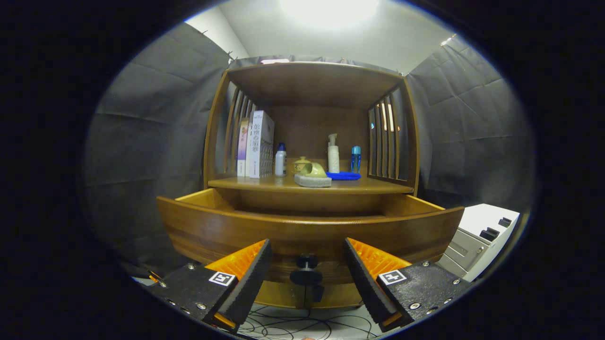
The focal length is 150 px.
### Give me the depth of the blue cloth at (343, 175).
50.4 centimeters

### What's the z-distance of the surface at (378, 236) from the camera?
14.5 centimeters

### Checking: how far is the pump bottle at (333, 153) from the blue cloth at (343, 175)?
12.3 centimeters

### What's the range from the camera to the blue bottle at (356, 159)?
57.0 centimeters

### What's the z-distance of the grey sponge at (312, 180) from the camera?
33.1 centimeters

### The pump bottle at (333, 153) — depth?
57.7 centimeters

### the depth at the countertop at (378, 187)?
34.1 centimeters

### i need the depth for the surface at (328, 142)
60.3 centimeters

